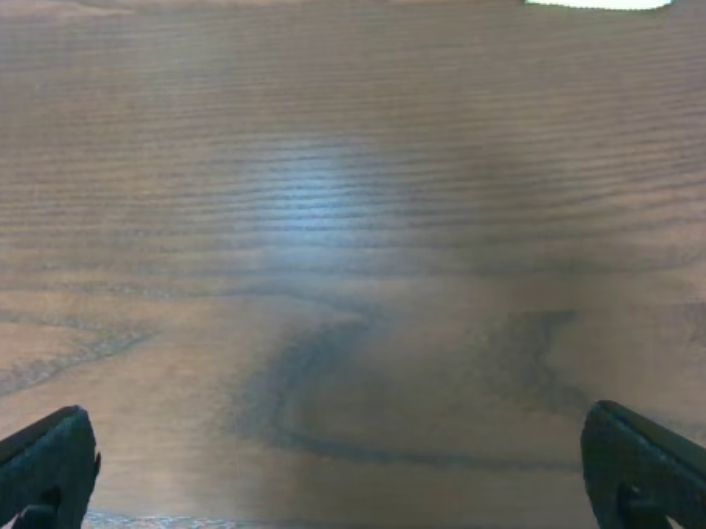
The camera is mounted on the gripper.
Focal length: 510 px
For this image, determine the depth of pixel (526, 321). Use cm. 19.0
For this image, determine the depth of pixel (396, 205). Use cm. 21.1
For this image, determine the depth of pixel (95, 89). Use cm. 23.4
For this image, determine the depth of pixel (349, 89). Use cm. 23.8
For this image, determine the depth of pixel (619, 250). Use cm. 20.6
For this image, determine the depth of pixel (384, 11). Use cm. 26.4
